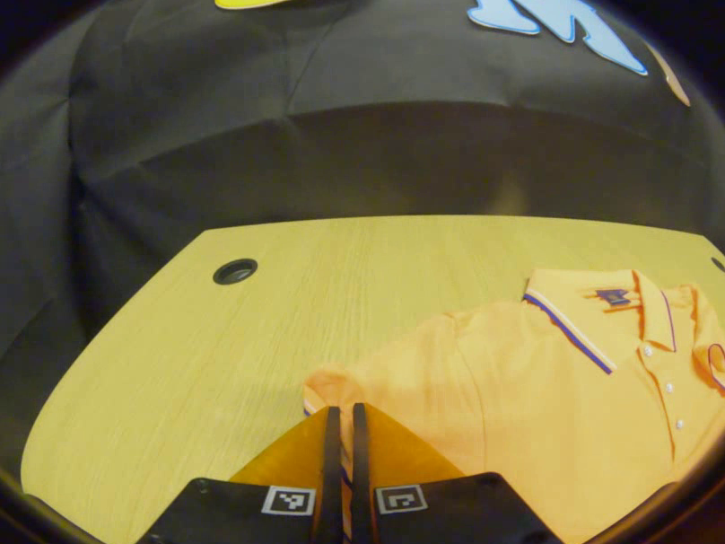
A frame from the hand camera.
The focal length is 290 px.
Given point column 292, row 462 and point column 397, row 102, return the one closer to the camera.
Point column 292, row 462.
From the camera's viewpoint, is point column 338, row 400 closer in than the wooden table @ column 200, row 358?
Yes.
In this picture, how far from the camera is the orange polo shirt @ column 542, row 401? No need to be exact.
14 cm.
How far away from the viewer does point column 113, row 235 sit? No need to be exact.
50 cm.
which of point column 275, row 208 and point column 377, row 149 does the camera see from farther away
Point column 275, row 208.
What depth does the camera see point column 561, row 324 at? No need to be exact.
19 cm.
